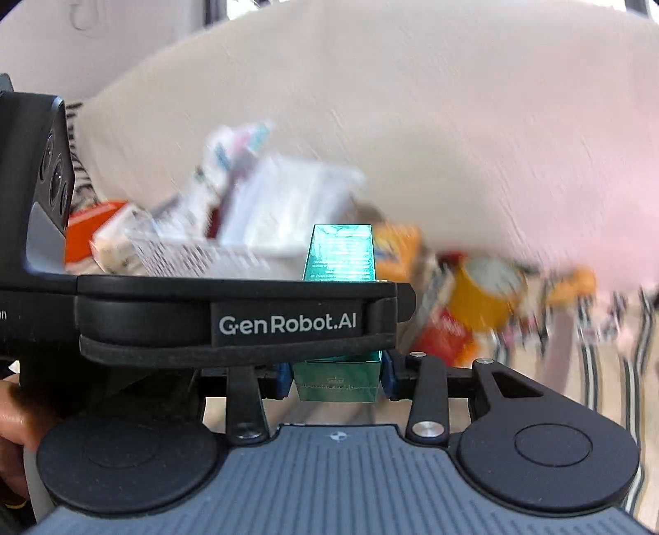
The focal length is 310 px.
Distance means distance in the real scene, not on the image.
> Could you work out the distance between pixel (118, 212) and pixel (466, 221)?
around 76.9 cm
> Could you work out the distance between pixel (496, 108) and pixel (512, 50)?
around 10.0 cm
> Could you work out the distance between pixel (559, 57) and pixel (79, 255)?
around 100.7 cm
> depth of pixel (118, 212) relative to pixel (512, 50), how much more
around 32.1 cm
